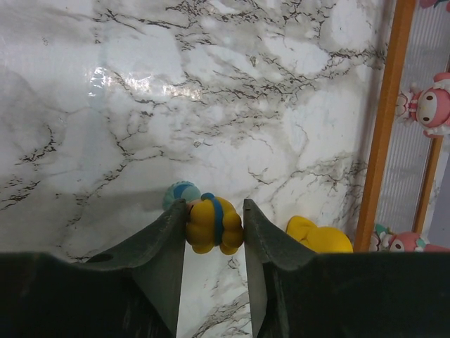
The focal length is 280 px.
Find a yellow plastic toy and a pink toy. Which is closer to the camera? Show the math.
Yellow plastic toy: pixel (213, 227), depth ≈ 13.2 cm
Pink toy: pixel (427, 107), depth ≈ 25.6 cm
Comparison: 13.2 < 25.6
Answer: yellow plastic toy
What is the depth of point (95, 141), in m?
0.140
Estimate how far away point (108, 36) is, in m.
0.133
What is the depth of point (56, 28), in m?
0.121
